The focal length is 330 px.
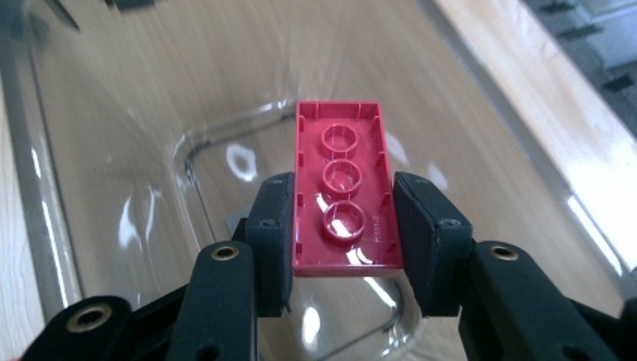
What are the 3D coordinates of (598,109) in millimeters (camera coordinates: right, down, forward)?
(263, -67, 303)

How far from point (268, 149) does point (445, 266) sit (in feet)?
0.64

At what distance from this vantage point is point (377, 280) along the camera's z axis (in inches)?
8.78

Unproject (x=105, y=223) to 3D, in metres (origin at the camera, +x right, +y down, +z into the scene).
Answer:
(-0.142, 0.029, 0.217)

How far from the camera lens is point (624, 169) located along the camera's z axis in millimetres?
282

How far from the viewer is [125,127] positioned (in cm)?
24.2

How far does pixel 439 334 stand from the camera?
0.22 m

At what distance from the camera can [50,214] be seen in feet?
0.71

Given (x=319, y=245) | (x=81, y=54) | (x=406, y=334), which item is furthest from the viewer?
(x=81, y=54)

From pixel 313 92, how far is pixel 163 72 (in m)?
0.12

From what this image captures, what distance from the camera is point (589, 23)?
1.30 meters

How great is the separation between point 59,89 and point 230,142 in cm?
13.8

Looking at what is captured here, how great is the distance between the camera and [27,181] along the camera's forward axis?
0.726ft

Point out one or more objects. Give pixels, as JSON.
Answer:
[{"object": "clear container", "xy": [113, 151]}]

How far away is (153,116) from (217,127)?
0.05 meters

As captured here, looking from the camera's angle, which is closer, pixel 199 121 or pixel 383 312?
pixel 383 312

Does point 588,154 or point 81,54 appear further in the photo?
point 588,154

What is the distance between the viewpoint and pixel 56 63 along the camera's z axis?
0.25m
